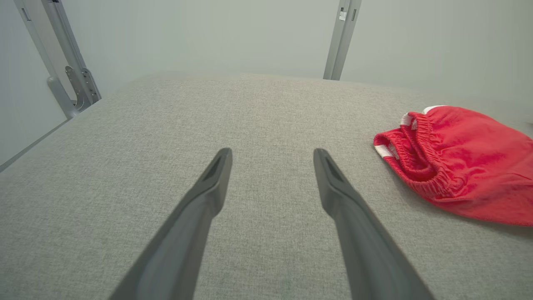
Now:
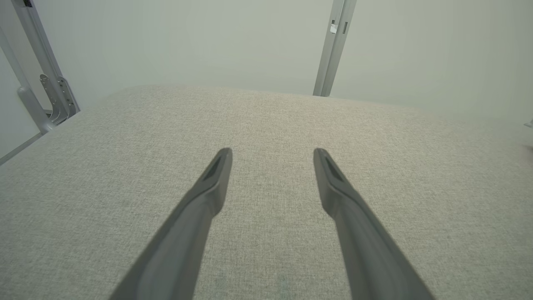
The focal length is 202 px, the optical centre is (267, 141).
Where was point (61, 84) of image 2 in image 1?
[84, 75]
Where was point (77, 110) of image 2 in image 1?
[99, 99]
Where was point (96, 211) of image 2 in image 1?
[140, 163]
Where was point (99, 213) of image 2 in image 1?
[142, 165]
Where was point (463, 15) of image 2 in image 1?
out of view
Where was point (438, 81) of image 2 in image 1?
[448, 67]
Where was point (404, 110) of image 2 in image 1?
[410, 90]
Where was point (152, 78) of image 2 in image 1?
[169, 68]
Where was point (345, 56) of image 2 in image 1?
[354, 43]
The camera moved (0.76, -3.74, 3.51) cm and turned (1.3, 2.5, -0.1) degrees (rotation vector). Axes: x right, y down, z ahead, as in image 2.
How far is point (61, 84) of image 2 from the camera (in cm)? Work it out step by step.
Match in image 1: (84, 75)
Lens distortion: too large to triangulate
Depth by eye ≈ 74.2 cm
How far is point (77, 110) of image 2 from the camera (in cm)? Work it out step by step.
Match in image 1: (99, 99)
Lens distortion: too large to triangulate
Depth by eye ≈ 81.7 cm
